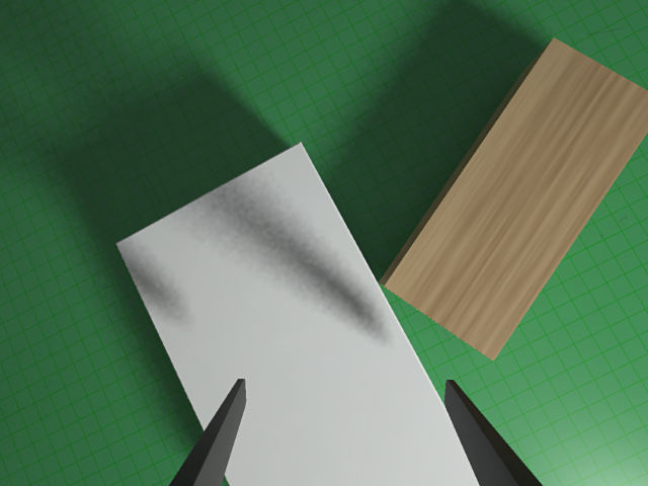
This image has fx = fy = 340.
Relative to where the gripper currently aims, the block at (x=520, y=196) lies 8.0 centimeters to the right and 6.9 centimeters up.
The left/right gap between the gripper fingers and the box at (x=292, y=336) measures 2.2 centimeters to the left.
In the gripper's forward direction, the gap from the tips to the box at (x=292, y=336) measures 2.2 centimeters.
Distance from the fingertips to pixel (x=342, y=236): 6.1 centimeters.
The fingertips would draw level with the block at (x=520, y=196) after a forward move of 4.1 centimeters.
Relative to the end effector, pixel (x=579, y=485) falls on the right.
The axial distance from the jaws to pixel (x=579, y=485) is 2.9 centimeters.
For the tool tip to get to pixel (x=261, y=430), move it 3.4 centimeters to the left, 2.8 centimeters down and 1.2 centimeters forward.
